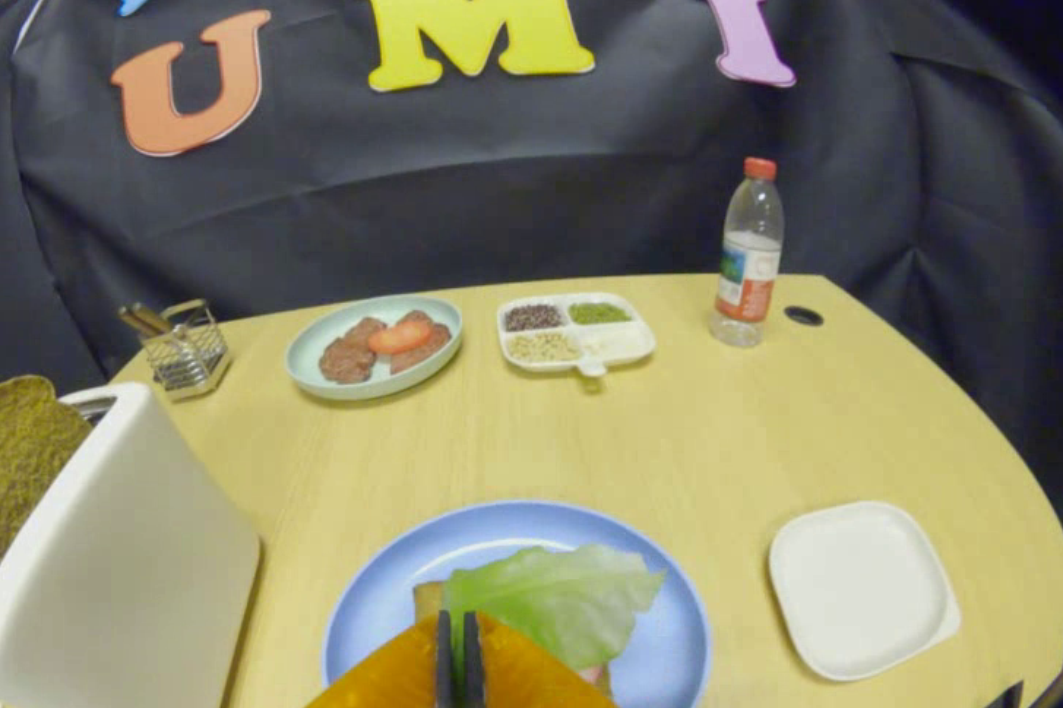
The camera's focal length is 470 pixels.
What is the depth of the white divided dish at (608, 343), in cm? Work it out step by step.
Real size ≈ 17.3 cm
Edges: (497, 334), (652, 334)
Size in the image = 652 − 497 = 155 px
Distance from the camera = focal length × real size ÷ size in the image = 470 × 17.3 ÷ 155 = 52.5 cm
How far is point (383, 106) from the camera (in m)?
0.57
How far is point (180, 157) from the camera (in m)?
0.57
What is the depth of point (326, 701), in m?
0.08
